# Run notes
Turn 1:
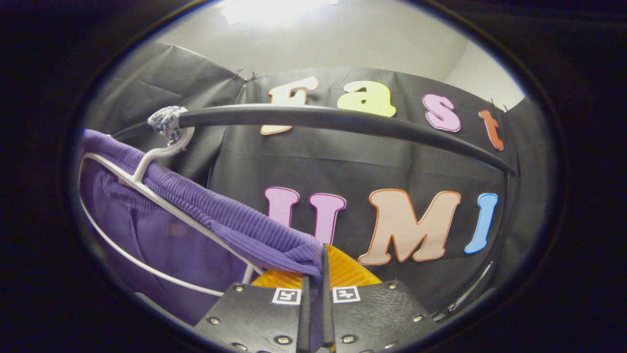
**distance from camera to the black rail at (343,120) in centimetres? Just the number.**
9.7

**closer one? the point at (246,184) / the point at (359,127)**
point at (359,127)

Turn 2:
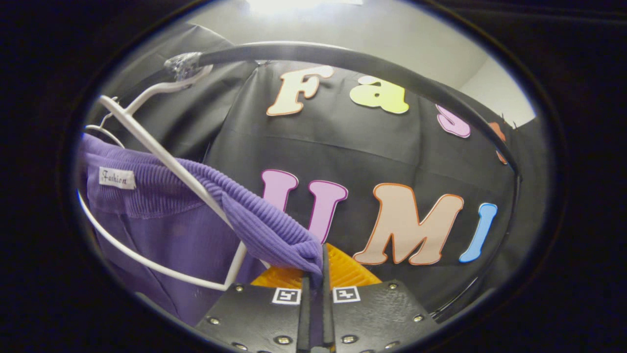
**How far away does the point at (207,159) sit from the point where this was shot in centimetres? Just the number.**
56.2

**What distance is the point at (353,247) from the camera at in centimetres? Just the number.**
41.2

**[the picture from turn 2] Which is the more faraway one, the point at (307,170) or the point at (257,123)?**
point at (257,123)

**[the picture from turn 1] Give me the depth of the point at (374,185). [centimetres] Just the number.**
45.8

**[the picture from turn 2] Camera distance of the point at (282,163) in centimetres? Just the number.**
51.3

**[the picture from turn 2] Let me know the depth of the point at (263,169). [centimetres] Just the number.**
52.5

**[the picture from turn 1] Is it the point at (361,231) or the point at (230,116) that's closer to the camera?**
point at (230,116)

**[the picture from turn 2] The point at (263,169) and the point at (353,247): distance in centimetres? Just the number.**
41.1

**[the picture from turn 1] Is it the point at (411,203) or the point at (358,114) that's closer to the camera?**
point at (358,114)

